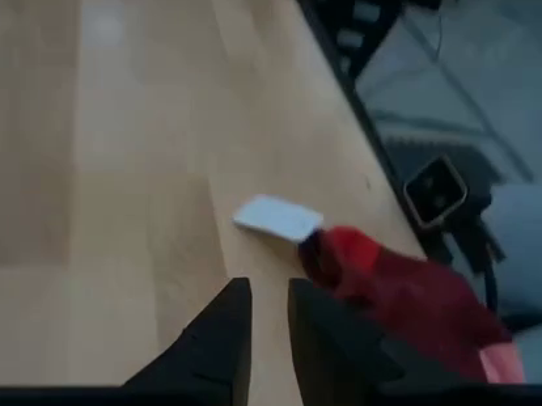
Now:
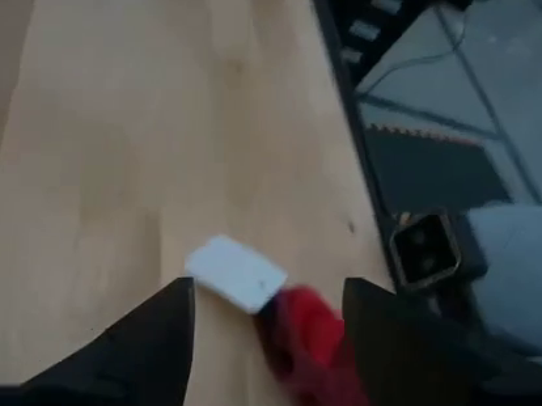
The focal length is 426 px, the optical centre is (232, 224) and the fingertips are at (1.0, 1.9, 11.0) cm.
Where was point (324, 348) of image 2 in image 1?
[365, 262]
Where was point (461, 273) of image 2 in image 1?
[469, 202]
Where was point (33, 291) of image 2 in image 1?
[119, 238]
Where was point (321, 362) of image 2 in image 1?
[364, 270]
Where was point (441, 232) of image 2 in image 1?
[448, 174]
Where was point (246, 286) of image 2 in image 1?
[290, 226]
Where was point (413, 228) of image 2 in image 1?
[421, 176]
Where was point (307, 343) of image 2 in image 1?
[350, 260]
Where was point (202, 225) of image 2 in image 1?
[244, 189]
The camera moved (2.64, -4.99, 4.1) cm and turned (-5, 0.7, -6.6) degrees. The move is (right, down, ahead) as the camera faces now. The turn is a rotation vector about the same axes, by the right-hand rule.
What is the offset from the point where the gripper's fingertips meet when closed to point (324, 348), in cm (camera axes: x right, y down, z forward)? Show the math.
In image 1: (365, 262)
Lens distortion: small
With the camera's turn undone = (365, 262) rotated by (5, -0.7, 6.6) degrees = (356, 239)
Disparity in y = 239 - 348 = -109 px
Pixels from centre = 239 - 224 = 15 px
Depth = (focal length * move down - pixels from centre * move ahead) / disparity = (426 * (-4.99) - 15 * 4.1) / (-109) = (-2125.74 - 61.5) / (-109) = -2187.24 / (-109) = 20.1 cm
Right of the camera = (x - centre x) * depth / focal length = (324 - 232) * 20.1 / 426 = 4.3 cm
Down from the camera = (y - centre y) * depth / focal length = (348 - 224) * 20.1 / 426 = 5.9 cm
From the fingertips = (right, down, depth) - fingertips = (4.3, 5.9, 20.1) - (1.0, 1.9, 11.0) = (3.3, 4.0, 9.1) cm
Between the fingers? no
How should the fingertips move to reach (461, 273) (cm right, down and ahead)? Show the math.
In image 1: (469, 202)
Lens distortion: small
With the camera's turn undone = (469, 202) rotated by (5, -0.7, 6.6) degrees = (467, 192)
Disparity in y = 192 - 273 = -81 px
Pixels from centre = 192 - 224 = -32 px
Depth = (focal length * move down - pixels from centre * move ahead) / disparity = (426 * (-4.99) - (-32) * 4.1) / (-81) = (-2125.74 - (-131.2)) / (-81) = -1994.54 / (-81) = 24.6 cm
Right of the camera = (x - centre x) * depth / focal length = (461 - 232) * 24.6 / 426 = 13.2 cm
Down from the camera = (y - centre y) * depth / focal length = (273 - 224) * 24.6 / 426 = 2.8 cm
From the fingertips = (right, down, depth) - fingertips = (13.2, 2.8, 24.6) - (1.0, 1.9, 11.0) = (12.2, 0.9, 13.6) cm
Between the fingers? no
